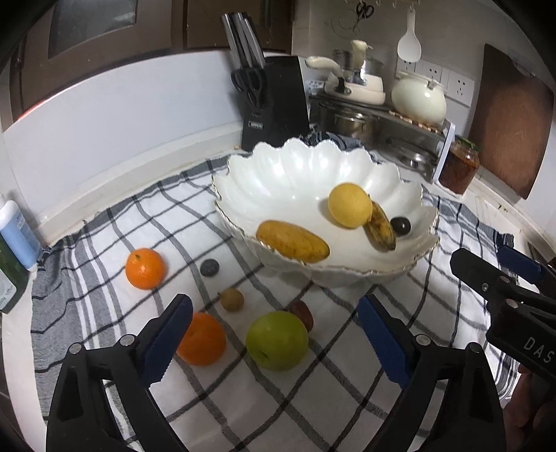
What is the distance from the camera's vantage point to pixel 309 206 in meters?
0.309

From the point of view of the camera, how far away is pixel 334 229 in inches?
10.76

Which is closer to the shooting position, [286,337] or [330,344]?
[286,337]

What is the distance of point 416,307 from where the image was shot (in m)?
0.196

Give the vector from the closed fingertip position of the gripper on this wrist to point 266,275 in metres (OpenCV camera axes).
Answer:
(-0.010, 0.008, 0.098)

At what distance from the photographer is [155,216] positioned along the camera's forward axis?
296 mm

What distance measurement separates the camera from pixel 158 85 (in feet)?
0.933

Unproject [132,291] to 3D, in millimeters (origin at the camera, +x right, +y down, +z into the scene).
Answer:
(-165, 63, 200)

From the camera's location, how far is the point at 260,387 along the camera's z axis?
0.472 feet

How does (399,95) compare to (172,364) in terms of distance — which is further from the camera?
(399,95)

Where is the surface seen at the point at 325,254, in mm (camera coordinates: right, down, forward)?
(50, 18, 213)

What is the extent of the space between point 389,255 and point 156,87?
1.556 feet

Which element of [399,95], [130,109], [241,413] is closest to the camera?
[241,413]

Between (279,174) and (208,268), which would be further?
(279,174)

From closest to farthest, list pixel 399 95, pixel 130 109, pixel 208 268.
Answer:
pixel 208 268
pixel 130 109
pixel 399 95

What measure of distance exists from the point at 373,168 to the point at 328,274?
0.256 meters

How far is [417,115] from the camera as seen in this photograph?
0.380 metres

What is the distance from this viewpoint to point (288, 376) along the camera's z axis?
0.497ft

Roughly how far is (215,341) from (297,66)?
0.494 meters

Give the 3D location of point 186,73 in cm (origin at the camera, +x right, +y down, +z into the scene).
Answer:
(-17.7, -32.4, 30.7)

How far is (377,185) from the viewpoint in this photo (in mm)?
320

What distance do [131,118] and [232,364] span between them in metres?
0.422

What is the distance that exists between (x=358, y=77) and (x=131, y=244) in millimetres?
599

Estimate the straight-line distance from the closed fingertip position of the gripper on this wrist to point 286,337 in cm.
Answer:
3.9

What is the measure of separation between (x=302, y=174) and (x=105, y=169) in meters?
0.373

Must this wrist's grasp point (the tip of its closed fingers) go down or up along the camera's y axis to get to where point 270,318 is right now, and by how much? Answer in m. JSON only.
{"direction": "down", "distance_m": 0.026}

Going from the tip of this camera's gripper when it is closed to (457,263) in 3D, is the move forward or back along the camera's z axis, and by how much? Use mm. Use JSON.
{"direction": "back", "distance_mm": 29}
